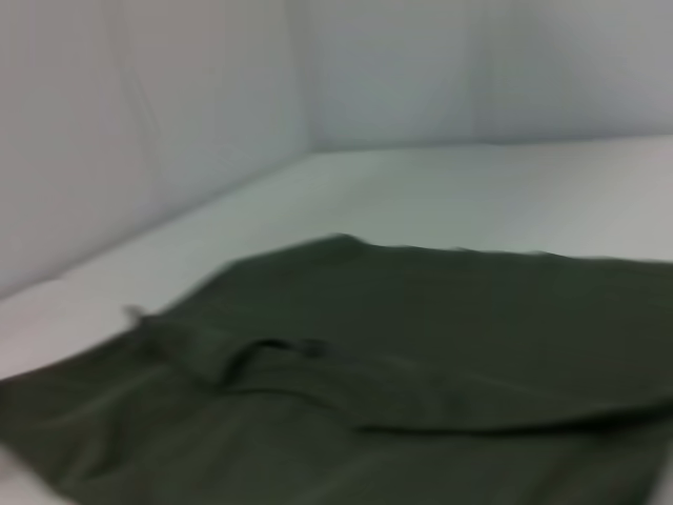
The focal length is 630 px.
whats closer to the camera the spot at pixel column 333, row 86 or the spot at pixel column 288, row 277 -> The spot at pixel column 288, row 277, by the look of it.
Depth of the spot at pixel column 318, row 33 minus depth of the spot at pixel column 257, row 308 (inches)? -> The spot at pixel column 318, row 33 is farther by 22.4 inches.
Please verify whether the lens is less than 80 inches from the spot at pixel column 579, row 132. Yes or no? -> Yes
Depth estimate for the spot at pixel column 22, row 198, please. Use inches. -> 35.8 inches.
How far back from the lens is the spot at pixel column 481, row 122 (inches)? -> It's roughly 43.3 inches from the lens.
